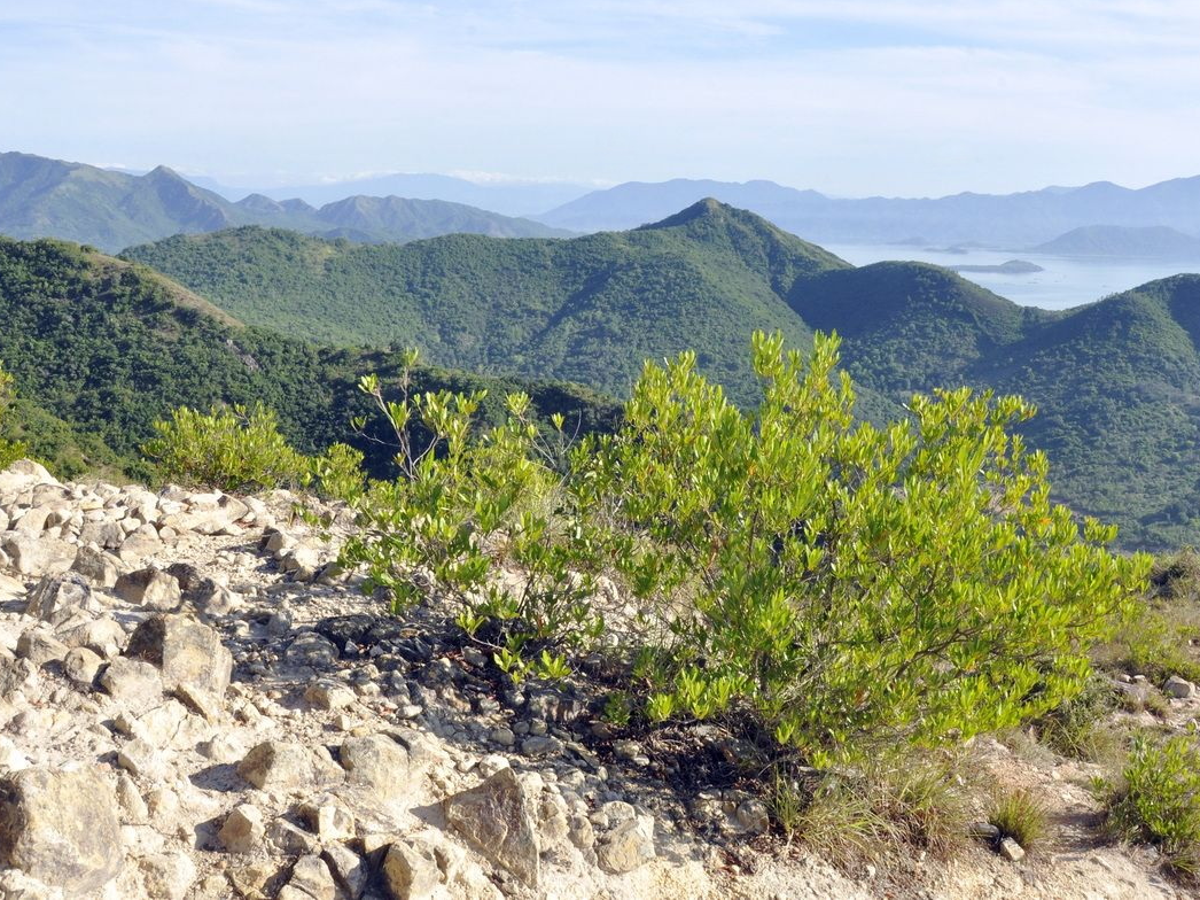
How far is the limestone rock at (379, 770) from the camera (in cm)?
366.8
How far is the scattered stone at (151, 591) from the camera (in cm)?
471.9
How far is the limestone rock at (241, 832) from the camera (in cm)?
310.9
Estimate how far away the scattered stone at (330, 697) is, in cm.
411.3
